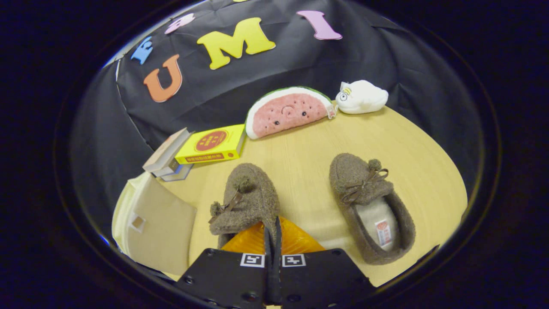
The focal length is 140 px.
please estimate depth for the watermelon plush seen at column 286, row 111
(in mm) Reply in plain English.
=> About 412 millimetres from the camera.
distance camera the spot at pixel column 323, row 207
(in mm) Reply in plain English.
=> The spot at pixel column 323, row 207 sits about 226 millimetres away.
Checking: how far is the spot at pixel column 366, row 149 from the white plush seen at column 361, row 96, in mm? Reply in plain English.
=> About 224 millimetres apart.
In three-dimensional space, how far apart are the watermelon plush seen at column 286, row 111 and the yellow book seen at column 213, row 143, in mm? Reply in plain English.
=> It comes to 280 millimetres.
